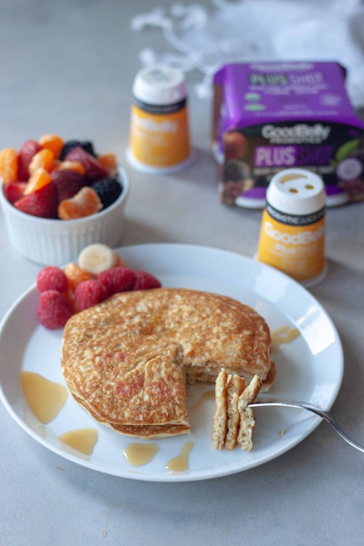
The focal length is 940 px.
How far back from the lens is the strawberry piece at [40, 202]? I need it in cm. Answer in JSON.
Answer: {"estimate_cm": 70.9}
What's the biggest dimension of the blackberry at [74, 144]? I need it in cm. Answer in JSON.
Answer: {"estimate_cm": 2.6}
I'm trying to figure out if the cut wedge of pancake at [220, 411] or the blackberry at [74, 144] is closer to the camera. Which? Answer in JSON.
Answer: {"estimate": "cut wedge of pancake"}
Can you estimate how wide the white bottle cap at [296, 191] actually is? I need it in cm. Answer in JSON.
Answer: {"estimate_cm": 4.3}
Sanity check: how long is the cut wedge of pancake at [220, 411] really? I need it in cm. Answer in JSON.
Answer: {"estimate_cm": 5.1}
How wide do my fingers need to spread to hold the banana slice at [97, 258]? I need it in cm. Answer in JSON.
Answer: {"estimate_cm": 3.0}
